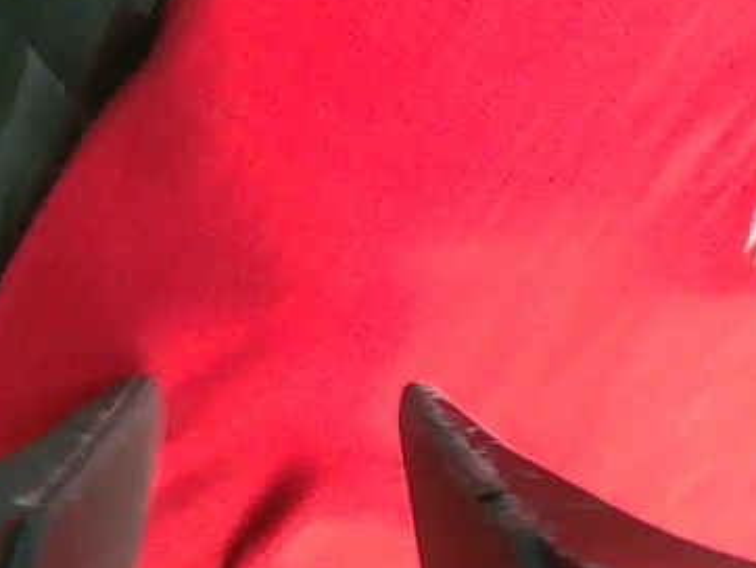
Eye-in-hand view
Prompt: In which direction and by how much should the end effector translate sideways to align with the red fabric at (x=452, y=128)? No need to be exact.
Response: 37 millimetres to the right.

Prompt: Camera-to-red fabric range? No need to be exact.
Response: 173 millimetres.

